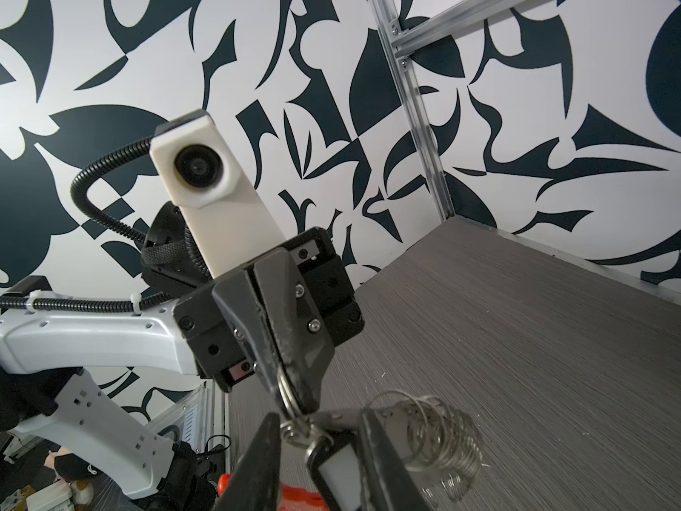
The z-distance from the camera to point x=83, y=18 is 44.3 centimeters.
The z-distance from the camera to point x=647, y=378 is 36.9 centimeters.
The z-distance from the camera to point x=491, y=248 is 63.6 centimeters.
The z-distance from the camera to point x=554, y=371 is 41.3 centimeters.
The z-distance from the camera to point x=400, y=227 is 81.8 centimeters.
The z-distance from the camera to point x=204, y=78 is 53.3 centimeters.
